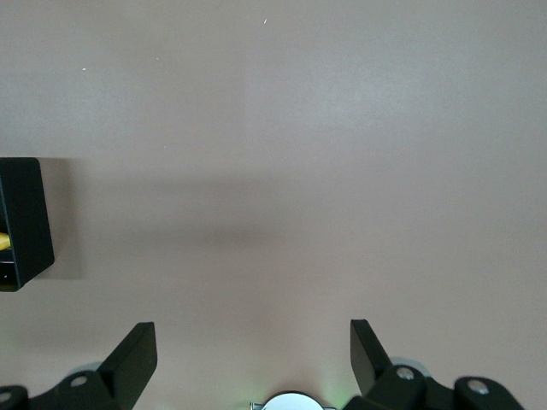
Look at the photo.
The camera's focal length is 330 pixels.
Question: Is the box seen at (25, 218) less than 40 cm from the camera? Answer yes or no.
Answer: No

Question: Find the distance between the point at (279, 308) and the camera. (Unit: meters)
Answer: 0.68 m from the camera.

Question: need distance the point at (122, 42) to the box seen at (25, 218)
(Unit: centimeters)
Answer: About 36 cm.

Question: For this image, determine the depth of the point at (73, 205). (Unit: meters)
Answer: Close to 0.66 m.

